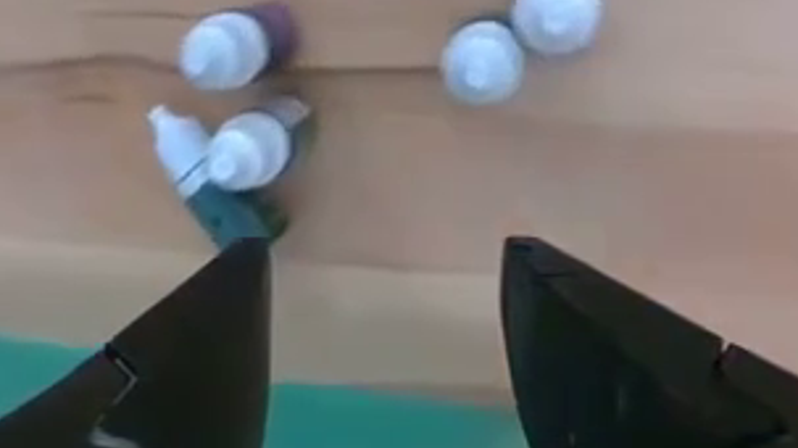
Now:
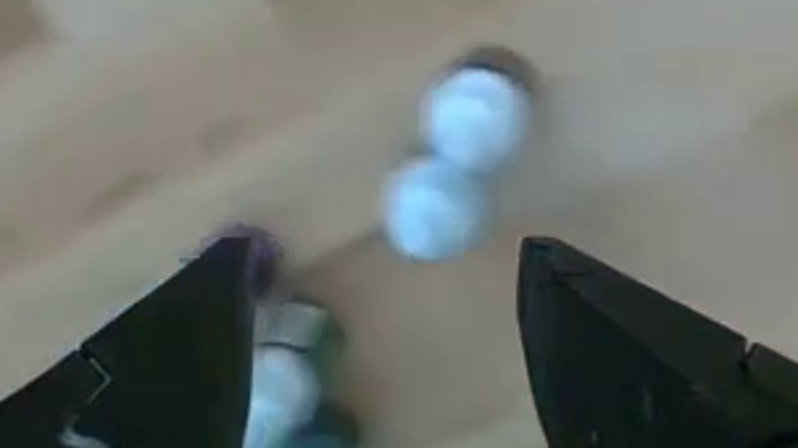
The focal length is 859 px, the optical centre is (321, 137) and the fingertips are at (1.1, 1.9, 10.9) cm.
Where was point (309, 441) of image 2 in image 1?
[237, 206]
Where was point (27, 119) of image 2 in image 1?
out of view
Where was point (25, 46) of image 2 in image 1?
out of view
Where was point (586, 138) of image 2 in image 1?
[605, 78]
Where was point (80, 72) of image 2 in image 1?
out of view
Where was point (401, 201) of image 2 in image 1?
[472, 43]
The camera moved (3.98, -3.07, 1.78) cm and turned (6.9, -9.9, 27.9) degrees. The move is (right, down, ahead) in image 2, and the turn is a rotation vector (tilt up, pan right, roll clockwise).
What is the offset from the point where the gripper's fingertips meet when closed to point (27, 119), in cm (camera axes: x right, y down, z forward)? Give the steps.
Match in image 1: out of view, so can't triangulate
Depth by eye ≈ 22.7 cm
Right of the camera = (x - centre x) × depth / focal length = (27 - 321) × 22.7 / 859 = -7.8 cm
Down from the camera = (y - centre y) × depth / focal length = (119 - 137) × 22.7 / 859 = -0.5 cm
From the fingertips = (right, down, depth) - fingertips = (-7.8, -0.5, 22.7) - (1.1, 1.9, 10.9) = (-8.9, -2.4, 11.8) cm
Between the fingers? no
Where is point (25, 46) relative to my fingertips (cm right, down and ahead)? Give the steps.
Match in image 1: out of view, so can't triangulate
Depth by eye ≈ 22.2 cm
Right of the camera = (x - centre x) × depth / focal length = (25 - 321) × 22.2 / 859 = -7.6 cm
Down from the camera = (y - centre y) × depth / focal length = (46 - 137) × 22.2 / 859 = -2.4 cm
From the fingertips = (right, down, depth) - fingertips = (-7.6, -2.4, 22.2) - (1.1, 1.9, 10.9) = (-8.7, -4.3, 11.3) cm
Between the fingers? no
